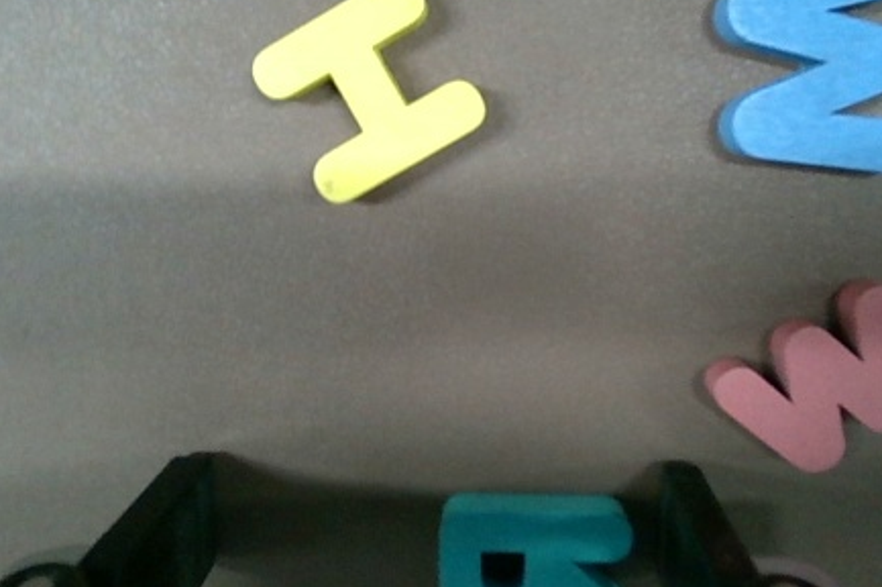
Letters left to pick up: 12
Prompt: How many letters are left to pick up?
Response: 12 letters

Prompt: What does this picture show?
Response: It shows several colorful letter-shaped pieces lying on a gray surface, with dark gripper fingers at the bottom edge.

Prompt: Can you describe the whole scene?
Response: A plain gray surface holds a few chunky letter-shaped pieces in yellow, blue, pink and teal. The blue, pink and teal ones are partly cut off by the edges of the photo. Two dark gripper fingers reach in from the bottom, one on each side of the teal piece.

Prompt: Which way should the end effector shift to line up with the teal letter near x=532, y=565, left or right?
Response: Right.

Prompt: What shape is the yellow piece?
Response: It is shaped like a capital letter with two parallel rounded bars joined by a bar between them, like an H or an I.

